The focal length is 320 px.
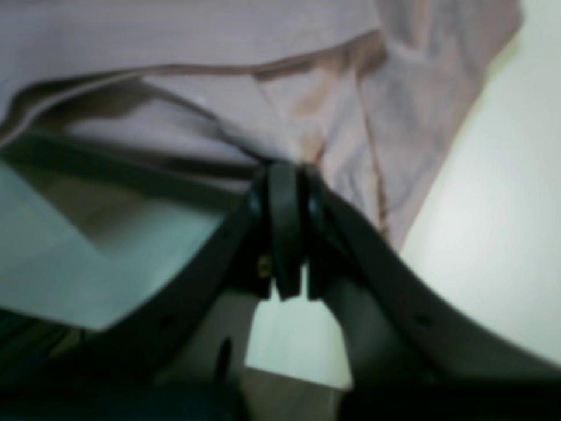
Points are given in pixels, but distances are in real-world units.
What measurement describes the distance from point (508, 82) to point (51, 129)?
0.20 metres

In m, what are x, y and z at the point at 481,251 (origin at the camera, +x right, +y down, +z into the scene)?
(0.100, 0.021, 0.153)

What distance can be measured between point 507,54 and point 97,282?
0.23 meters

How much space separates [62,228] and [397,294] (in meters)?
0.17

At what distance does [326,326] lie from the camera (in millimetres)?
170

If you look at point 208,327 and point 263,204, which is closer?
point 208,327

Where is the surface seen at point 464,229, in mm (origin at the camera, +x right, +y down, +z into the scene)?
(91, 9, 152)

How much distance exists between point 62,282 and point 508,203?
0.23 m

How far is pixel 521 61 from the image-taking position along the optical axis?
0.13 meters

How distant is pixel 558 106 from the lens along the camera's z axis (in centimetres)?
13.7

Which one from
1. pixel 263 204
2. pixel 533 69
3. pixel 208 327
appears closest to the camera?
pixel 208 327

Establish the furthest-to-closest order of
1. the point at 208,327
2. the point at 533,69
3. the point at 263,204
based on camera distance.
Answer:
1. the point at 533,69
2. the point at 263,204
3. the point at 208,327

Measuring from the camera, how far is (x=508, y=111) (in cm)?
13.9

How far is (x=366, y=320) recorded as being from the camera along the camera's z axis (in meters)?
0.07

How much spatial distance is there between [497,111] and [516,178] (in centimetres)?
3.3

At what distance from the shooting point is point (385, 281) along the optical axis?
6.6 cm

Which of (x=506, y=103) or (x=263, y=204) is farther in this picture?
(x=506, y=103)

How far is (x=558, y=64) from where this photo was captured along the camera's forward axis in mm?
133

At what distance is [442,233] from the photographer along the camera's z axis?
153 mm

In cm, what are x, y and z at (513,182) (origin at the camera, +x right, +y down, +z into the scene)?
(11.1, -1.3, 14.6)

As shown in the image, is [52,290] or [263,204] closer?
[263,204]

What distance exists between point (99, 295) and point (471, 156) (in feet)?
0.66

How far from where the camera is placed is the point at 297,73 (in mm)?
133
